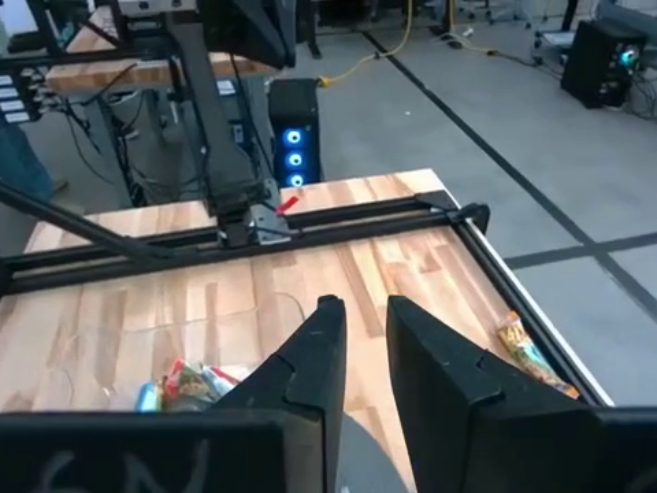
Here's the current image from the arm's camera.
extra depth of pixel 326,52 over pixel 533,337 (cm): 371.7
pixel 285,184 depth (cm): 220.4
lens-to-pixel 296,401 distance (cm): 6.0
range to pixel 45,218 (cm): 60.8
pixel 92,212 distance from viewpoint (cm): 219.3
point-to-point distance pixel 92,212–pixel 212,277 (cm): 180.6
